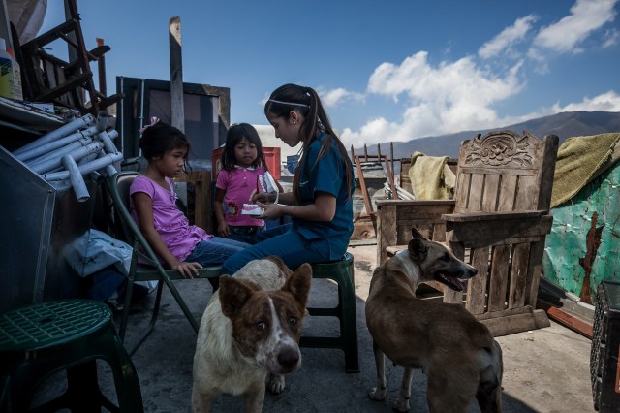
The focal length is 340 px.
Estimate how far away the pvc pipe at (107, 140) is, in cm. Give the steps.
Edge pixels: (101, 131), (115, 153)
Physical size ≈ 24.5 cm
Size in the image = √((115 - 101)² + (153 - 131)²) = 26 px
Depth = focal length · physical size / size in the image = 340 · 24.5 / 26 = 320.4 cm
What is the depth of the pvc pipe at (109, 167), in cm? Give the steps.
Edge pixels: (109, 153), (109, 176)
Physical size ≈ 20.1 cm
Size in the image = 176 - 153 = 23 px
Depth = focal length · physical size / size in the image = 340 · 20.1 / 23 = 297.1 cm
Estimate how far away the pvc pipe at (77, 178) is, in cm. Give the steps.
Edge pixels: (66, 154), (84, 201)
Physical size ≈ 33.9 cm
Size in the image = √((84 - 66)² + (201 - 154)²) = 50 px
Depth = focal length · physical size / size in the image = 340 · 33.9 / 50 = 230.5 cm
